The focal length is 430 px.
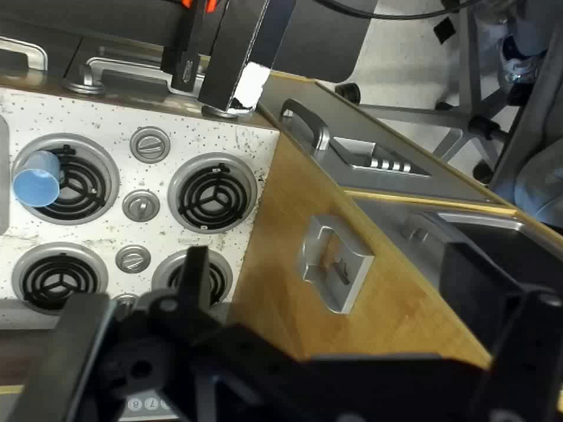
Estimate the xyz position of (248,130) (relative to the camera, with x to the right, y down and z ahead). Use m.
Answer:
(-0.046, -0.112, 0.594)

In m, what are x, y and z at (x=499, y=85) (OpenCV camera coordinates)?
(0.525, -0.304, 1.077)

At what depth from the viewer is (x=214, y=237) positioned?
659 mm

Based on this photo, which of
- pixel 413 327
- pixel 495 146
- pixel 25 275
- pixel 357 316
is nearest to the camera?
pixel 413 327

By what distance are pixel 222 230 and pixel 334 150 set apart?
206 mm

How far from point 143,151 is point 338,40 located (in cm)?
28.5

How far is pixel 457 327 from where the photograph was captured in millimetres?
302

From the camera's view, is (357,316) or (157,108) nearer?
(357,316)

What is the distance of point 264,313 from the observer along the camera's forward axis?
60.0 centimetres

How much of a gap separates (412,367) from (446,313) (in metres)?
0.241

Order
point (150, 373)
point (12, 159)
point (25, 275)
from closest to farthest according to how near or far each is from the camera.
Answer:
1. point (150, 373)
2. point (12, 159)
3. point (25, 275)

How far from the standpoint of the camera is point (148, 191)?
590mm

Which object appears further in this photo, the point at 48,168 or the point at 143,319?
the point at 48,168

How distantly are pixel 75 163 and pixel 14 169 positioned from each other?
0.072 meters

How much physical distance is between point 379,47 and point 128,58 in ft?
2.295

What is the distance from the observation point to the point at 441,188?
56.7cm

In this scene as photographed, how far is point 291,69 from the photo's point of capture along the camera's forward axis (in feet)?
1.395

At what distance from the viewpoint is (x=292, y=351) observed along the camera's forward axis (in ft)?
1.690

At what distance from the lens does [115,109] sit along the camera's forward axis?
529 millimetres

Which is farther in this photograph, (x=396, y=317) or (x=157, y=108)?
(x=157, y=108)

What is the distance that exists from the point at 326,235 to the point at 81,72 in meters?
0.382

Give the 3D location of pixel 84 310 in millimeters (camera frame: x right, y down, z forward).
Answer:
(-49, 25, 104)

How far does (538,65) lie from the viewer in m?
0.963
